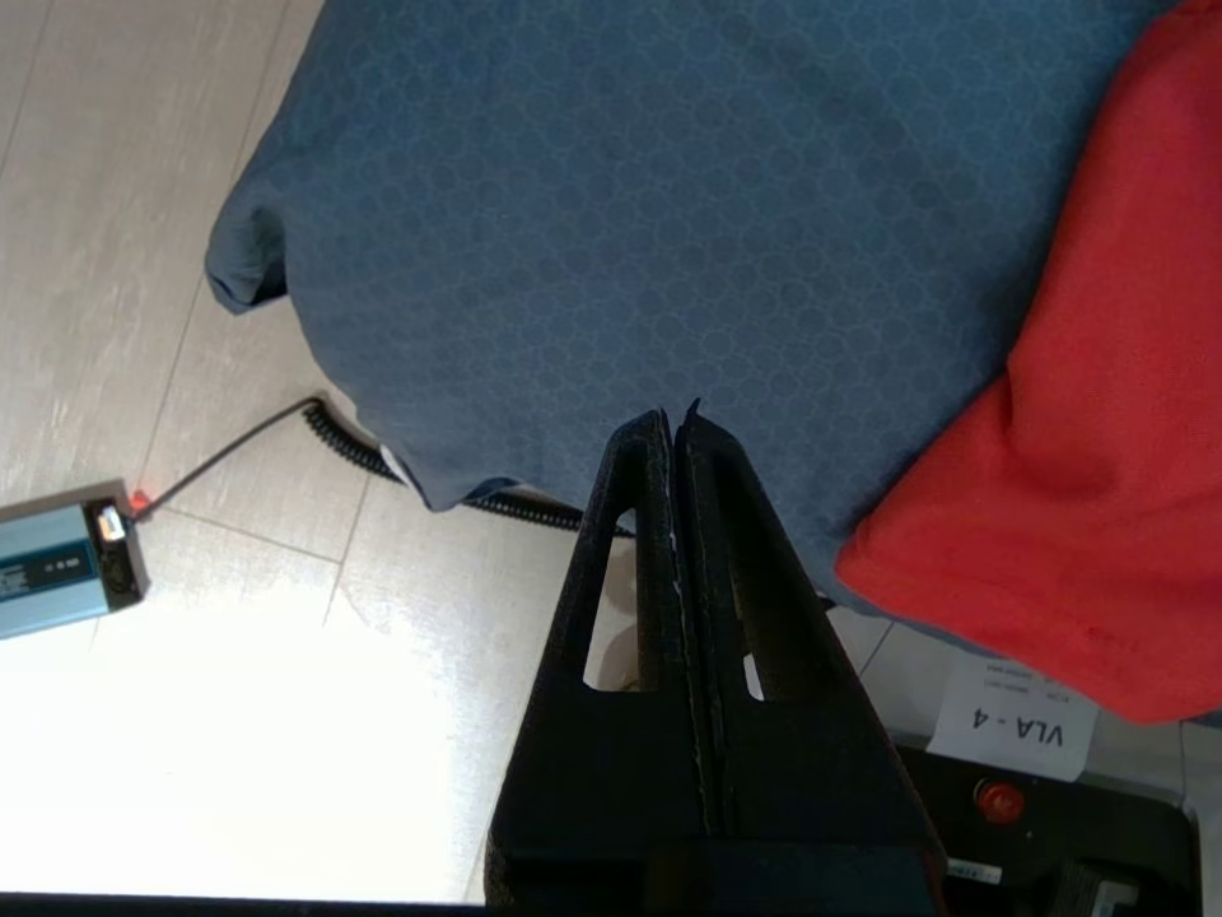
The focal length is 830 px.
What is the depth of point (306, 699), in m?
0.789
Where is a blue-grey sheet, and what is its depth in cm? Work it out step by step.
Position in the image: (611, 208)
Edges: (270, 128), (1026, 307)
Span in the image = √((1026 − 270)² + (307 − 128)²) = 777 px
Physical span ≈ 20.0 cm
Distance from the camera = focal length × physical span / span in the image = 830 × 20.0 / 777 = 21.4 cm
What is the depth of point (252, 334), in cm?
77.7
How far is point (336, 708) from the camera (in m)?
0.791
